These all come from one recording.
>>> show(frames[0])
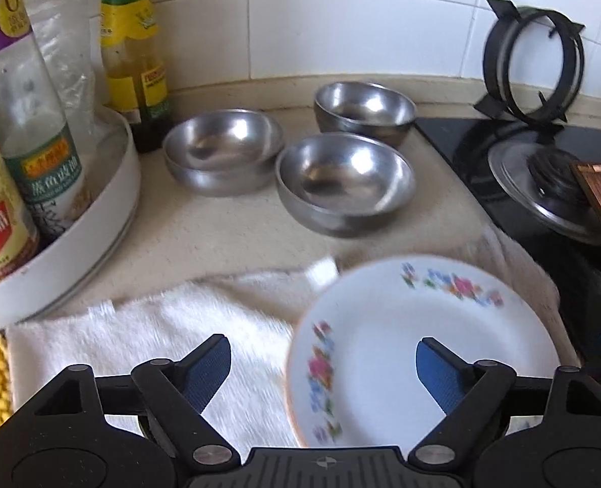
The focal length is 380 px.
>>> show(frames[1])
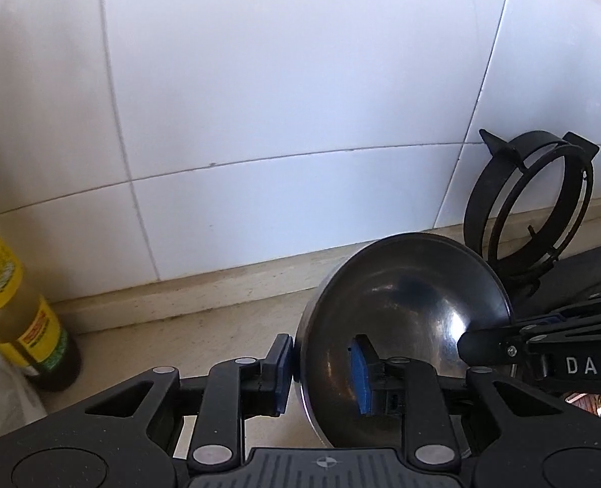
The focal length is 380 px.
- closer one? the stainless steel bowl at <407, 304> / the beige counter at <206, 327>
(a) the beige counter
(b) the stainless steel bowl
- (b)
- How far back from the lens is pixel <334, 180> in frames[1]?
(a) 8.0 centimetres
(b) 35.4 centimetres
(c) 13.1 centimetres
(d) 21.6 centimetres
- (b)
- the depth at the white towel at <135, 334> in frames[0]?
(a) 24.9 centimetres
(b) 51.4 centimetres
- (a)
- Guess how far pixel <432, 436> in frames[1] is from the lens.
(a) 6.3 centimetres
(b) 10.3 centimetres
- (a)
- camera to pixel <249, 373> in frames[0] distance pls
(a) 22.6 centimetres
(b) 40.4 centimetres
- (a)
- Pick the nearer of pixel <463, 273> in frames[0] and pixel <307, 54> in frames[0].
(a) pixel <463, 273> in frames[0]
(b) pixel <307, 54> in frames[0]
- (a)
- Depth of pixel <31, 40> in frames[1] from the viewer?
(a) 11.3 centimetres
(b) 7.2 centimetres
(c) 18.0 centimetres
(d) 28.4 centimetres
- (c)
